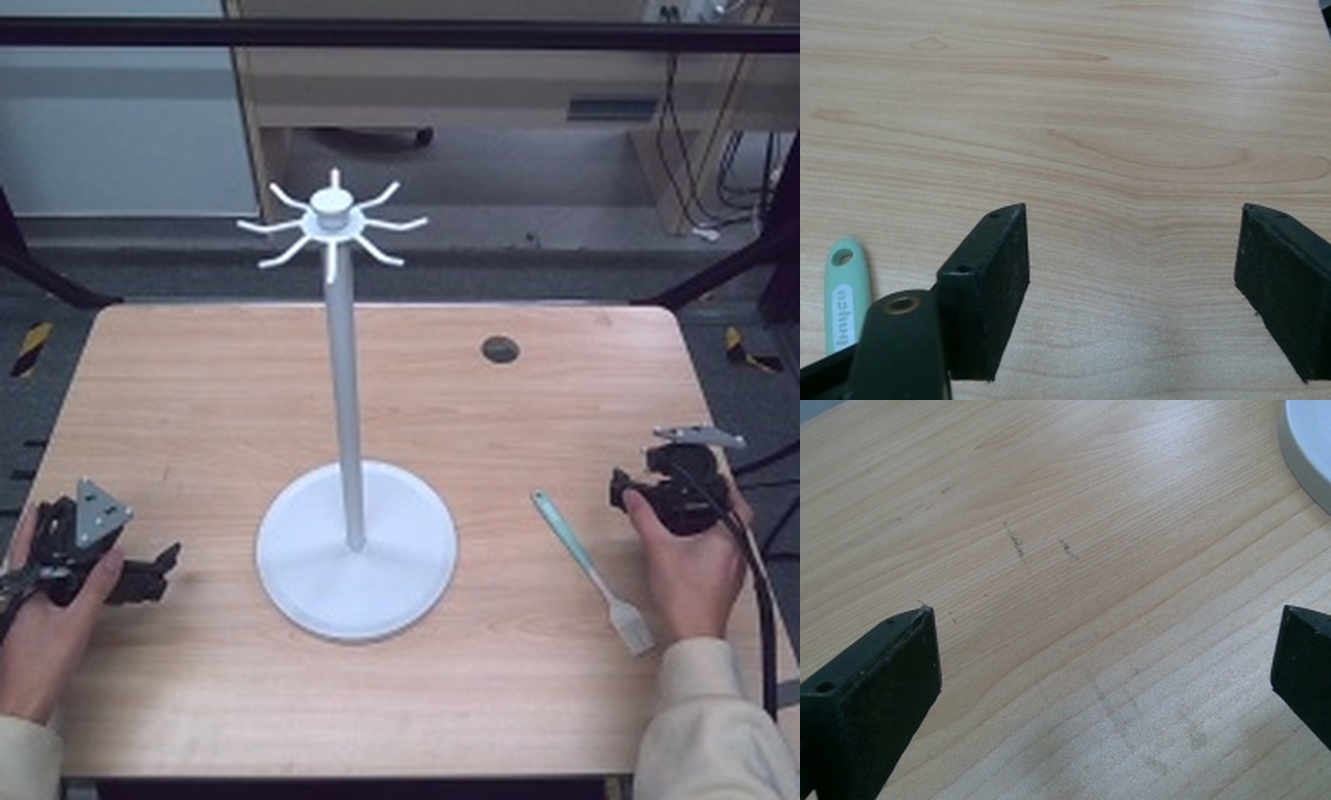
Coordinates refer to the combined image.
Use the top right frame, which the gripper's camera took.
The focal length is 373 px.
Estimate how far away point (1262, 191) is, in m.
0.174
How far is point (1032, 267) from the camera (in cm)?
15.2
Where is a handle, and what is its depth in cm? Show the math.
Location: (847, 298)
Endpoints: (824, 296), (870, 296)
Span in the image = 870 - 824 = 46 px
Real span: about 1.6 cm
Distance = focal length * real span / span in the image = 373 * 1.6 / 46 = 13.0 cm
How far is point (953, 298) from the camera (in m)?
0.068
